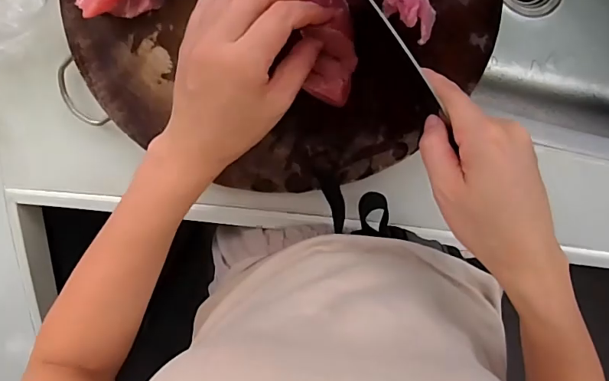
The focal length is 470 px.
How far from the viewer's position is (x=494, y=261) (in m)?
0.252

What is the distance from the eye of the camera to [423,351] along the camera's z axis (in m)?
0.237

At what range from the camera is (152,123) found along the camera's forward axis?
36.3cm

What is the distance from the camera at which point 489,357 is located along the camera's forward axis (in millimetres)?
326

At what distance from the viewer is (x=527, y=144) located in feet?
0.824

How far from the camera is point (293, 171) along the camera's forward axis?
36.9cm

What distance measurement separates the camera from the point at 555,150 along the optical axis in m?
0.387

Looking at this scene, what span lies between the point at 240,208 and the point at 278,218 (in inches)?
1.58

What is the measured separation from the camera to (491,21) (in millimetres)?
315

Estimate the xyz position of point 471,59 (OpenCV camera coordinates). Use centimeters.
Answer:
(12.5, -9.7, 32.5)

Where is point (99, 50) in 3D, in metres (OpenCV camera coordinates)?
(-0.158, -0.115, 0.339)

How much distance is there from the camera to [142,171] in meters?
0.308

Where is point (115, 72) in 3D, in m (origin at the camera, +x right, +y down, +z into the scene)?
(-0.147, -0.097, 0.345)
